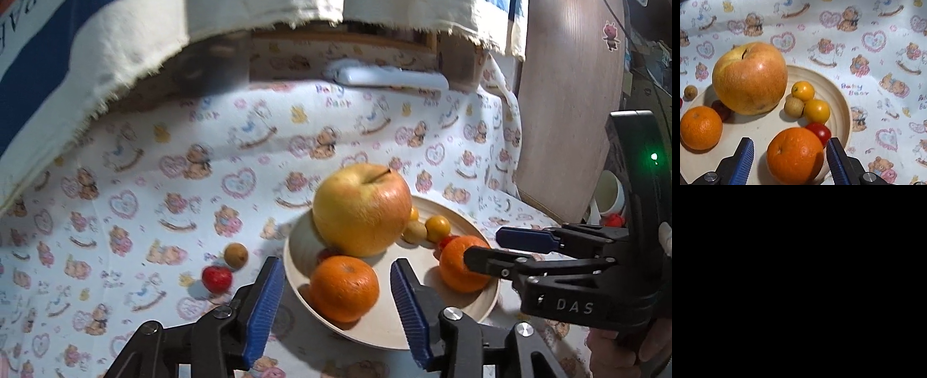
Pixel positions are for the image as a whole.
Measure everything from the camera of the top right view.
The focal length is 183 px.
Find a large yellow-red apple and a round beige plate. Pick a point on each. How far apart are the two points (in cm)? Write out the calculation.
Large yellow-red apple: at (750, 78), depth ≈ 16.7 cm
Round beige plate: at (837, 96), depth ≈ 20.0 cm
Offset across the image ≈ 9.2 cm
Depth offset = 20.0 - 16.7 = 3.3 cm
Straight-line distance = √(offset across the image² + depth offset²) = √(9.2² + 3.3²) = 9.8 cm
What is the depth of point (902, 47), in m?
0.215
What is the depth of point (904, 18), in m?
0.200
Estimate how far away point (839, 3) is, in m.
0.204
